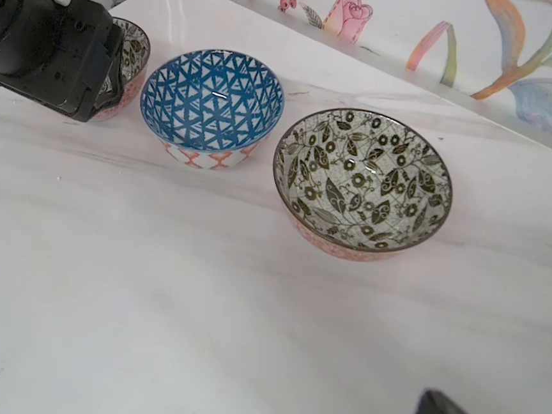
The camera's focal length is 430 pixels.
distant one of the surface at (151,375), the blue bowl at (214,102)	blue bowl at (214,102)
which farther the surface at (420,3) or the surface at (84,356)	surface at (420,3)
depth offset the surface at (107,122) relative to the surface at (427,289) (millimetres)	59
the surface at (508,242) depth from viewpoint (millimetres)	360
distance from camera to the surface at (16,71) (millimetres)	226
the blue bowl at (214,102) / the surface at (16,71) distance (millimetres)	191
